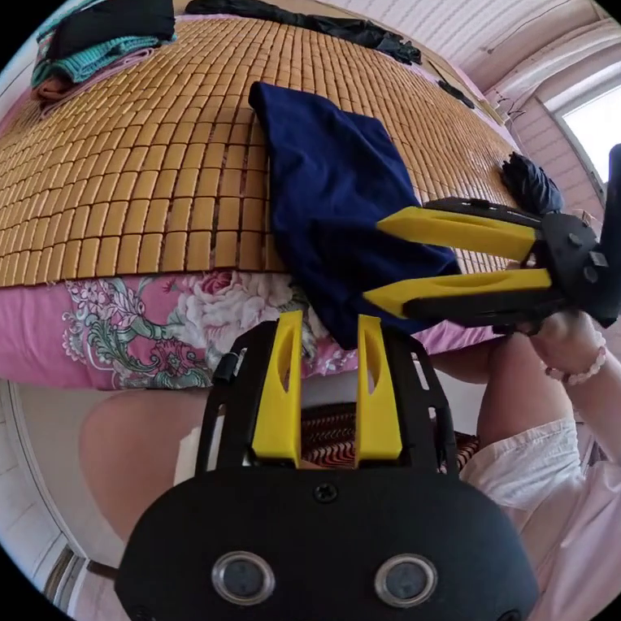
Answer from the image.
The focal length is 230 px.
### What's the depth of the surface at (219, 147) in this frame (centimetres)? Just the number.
22.1

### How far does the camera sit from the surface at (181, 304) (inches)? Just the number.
7.6

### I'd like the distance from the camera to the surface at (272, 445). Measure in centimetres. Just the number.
6.2

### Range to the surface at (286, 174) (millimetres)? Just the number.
224

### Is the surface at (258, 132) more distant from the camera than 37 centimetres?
No.

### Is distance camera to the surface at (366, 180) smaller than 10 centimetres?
No.

